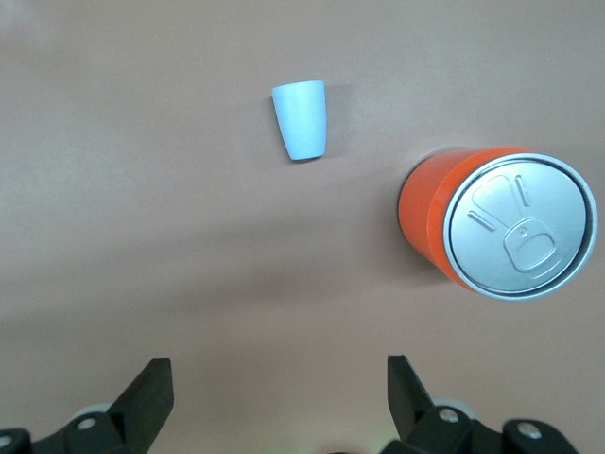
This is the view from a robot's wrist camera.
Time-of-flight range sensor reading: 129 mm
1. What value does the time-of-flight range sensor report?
129 mm
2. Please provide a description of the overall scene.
The photo looks down on a smooth, greyish-beige surface holding a small light blue, cup-shaped object and an orange can with a silver lid. Two black gripper fingers with visible screws reach in from the bottom corners. Soft shadows fall across the surface.
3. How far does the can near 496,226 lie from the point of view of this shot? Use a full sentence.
The photo places the can near 496,226 at a depth of 15.6 inches.
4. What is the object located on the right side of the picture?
It is an orange can with a silver lid that has a pull tab.
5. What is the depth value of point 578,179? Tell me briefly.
The range from the camera to point 578,179 is 15.0 inches.
